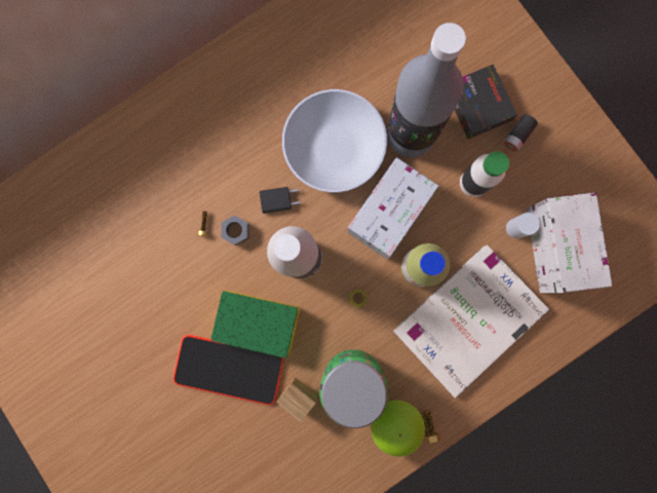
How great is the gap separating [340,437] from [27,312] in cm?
50.6

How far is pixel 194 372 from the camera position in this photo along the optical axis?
2.545 ft

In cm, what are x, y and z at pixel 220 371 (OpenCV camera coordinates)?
(-15.9, 18.3, 77.4)

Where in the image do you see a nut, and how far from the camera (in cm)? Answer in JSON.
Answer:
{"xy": [226, 230], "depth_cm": 78.3}

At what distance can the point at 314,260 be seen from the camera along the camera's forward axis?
658 mm

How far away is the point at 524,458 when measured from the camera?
1636 mm

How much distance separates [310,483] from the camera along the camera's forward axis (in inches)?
30.07

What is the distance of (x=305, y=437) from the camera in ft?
2.525

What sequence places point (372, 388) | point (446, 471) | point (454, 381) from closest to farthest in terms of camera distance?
point (372, 388) < point (454, 381) < point (446, 471)

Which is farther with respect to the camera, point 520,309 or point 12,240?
point 12,240

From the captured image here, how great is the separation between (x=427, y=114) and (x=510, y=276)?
28.9 cm

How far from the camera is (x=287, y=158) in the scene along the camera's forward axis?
767mm

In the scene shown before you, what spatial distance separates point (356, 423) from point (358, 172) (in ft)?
1.165

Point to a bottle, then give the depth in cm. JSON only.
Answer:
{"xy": [425, 265], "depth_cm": 66.4}

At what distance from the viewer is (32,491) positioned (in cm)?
168.4

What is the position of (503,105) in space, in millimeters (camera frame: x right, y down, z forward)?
(256, -206, 773)

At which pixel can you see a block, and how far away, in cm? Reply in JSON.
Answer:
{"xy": [298, 400], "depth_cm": 72.4}

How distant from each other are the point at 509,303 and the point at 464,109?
0.950 ft

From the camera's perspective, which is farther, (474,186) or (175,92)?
(175,92)

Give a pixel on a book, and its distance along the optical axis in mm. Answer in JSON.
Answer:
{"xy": [470, 320], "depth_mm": 760}

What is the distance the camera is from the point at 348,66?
0.815 meters
